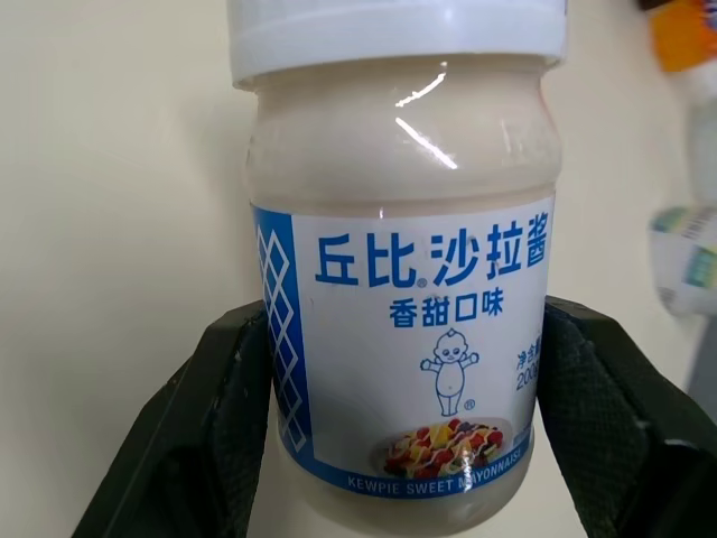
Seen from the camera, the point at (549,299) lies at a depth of 9 centimeters.
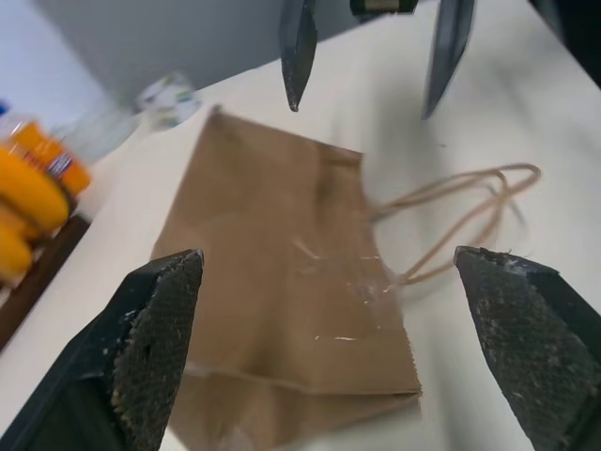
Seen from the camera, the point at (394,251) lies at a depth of 24 centimeters.
